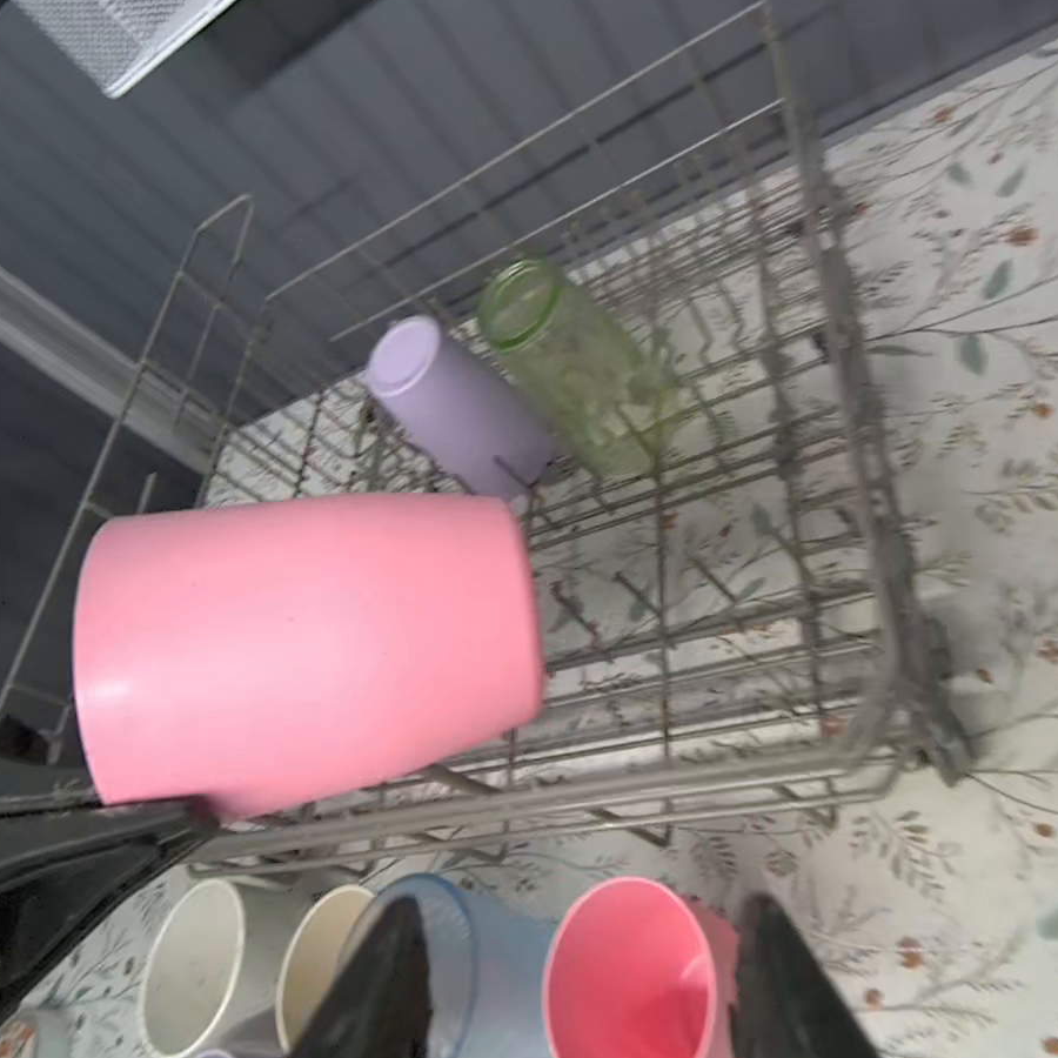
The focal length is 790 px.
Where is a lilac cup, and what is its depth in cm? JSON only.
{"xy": [476, 426], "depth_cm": 54.4}
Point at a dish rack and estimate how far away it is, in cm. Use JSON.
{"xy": [743, 645], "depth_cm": 48.3}
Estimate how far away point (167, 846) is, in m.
0.186
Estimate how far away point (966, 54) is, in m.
0.641
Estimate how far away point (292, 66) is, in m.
0.681
